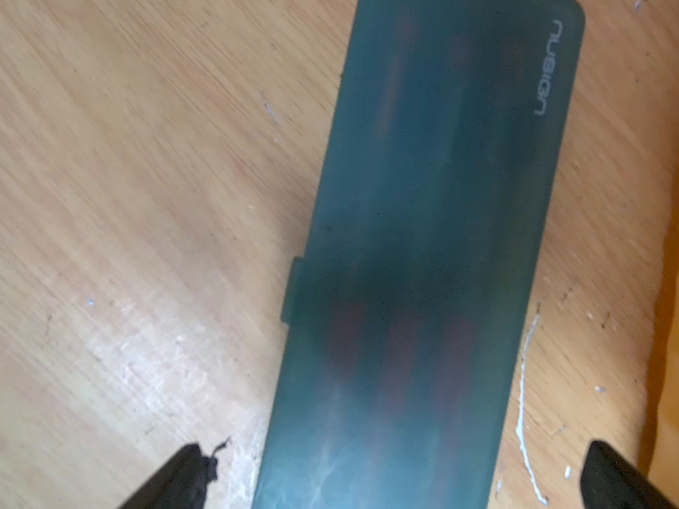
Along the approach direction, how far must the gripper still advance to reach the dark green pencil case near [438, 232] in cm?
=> 5.1 centimeters
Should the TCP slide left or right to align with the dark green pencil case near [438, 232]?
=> right
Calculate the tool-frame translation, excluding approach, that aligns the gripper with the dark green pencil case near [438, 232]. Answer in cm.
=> 1.6 centimeters to the right; 2.7 centimeters up
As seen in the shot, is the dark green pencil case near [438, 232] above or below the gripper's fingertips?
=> above
